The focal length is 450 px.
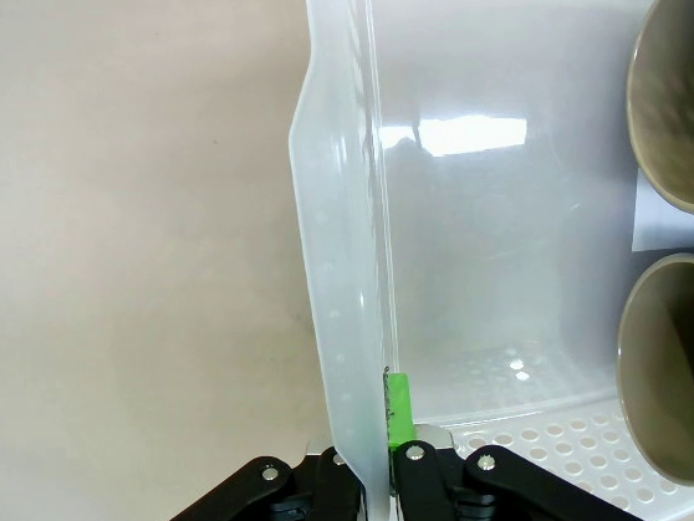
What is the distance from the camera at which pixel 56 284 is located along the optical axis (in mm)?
193

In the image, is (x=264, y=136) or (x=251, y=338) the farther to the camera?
(x=251, y=338)

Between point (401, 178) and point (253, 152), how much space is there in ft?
0.19

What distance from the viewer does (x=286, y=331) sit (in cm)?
19.1

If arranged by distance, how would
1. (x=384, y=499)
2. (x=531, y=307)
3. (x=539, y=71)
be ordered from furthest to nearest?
(x=531, y=307), (x=539, y=71), (x=384, y=499)

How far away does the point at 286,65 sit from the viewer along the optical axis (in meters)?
0.16

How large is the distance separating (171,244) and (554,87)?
0.17 m

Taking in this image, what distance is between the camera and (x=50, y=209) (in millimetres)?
181

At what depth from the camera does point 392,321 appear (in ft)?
0.60

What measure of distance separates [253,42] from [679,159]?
169 mm

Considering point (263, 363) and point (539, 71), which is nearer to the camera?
point (539, 71)

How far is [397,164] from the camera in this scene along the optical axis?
0.17 m

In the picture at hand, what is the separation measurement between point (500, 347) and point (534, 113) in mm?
100

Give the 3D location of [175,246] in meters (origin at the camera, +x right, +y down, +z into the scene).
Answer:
(-0.073, -0.006, 0.183)

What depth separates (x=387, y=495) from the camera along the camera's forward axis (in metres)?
0.10

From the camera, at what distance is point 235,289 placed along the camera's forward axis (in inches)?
7.34

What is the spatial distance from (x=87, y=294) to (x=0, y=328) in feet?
0.27

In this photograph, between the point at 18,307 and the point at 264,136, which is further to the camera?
the point at 18,307

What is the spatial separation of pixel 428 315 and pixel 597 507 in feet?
0.38

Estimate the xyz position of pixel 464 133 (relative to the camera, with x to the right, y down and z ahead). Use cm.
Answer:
(4.4, -4.8, 16.2)

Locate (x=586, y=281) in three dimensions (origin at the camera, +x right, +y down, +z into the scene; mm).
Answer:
(104, 9, 177)

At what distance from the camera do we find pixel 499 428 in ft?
0.64

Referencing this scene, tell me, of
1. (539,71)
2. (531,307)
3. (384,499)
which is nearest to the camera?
(384,499)
